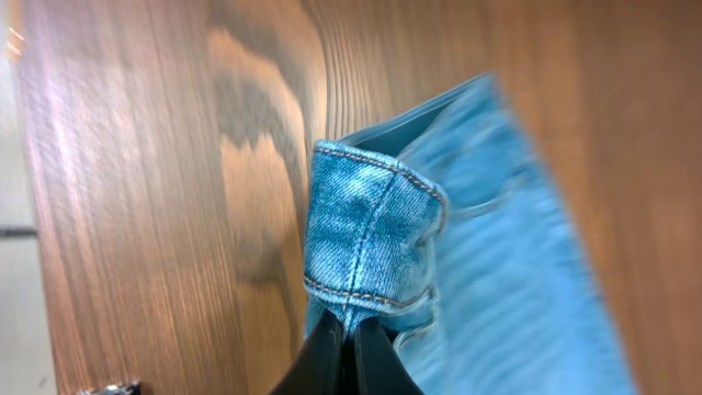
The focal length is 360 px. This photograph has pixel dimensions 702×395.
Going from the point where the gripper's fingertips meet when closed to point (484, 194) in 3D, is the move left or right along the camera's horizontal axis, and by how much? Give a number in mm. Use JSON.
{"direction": "right", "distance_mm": 132}

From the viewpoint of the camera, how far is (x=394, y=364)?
0.063 m

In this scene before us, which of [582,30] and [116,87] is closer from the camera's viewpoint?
[116,87]

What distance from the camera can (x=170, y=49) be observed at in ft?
0.988

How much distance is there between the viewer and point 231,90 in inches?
12.20

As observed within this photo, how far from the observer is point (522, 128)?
367 millimetres

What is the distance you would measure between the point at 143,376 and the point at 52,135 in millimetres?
209

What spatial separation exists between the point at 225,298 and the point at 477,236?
240 mm

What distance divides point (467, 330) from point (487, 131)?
0.641ft

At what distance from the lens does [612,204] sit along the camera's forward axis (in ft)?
1.272

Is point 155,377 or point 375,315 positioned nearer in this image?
point 375,315

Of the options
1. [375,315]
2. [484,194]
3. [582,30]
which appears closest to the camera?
[375,315]

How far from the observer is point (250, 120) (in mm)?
312

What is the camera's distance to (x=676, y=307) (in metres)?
0.400

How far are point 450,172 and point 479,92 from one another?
88mm

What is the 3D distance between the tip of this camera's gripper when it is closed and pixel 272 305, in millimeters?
234

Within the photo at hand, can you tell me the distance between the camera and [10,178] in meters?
0.276

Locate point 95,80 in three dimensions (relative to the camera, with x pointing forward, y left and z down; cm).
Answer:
(28.9, 21.1, -9.7)

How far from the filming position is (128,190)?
291 millimetres

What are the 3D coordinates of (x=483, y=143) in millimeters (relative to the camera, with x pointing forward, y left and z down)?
(351, -129, -54)

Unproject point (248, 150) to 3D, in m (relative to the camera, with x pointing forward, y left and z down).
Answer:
(0.311, 0.091, -0.041)

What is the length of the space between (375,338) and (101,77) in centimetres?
32.9

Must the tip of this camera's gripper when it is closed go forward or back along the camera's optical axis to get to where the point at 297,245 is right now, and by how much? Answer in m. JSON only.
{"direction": "forward", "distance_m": 0.221}

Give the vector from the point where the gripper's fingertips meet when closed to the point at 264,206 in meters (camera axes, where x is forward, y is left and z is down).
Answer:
(0.217, 0.076, -0.026)

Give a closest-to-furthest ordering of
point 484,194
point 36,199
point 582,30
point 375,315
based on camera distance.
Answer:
point 375,315, point 36,199, point 484,194, point 582,30

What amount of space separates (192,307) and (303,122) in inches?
7.30

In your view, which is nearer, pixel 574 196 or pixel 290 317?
pixel 290 317
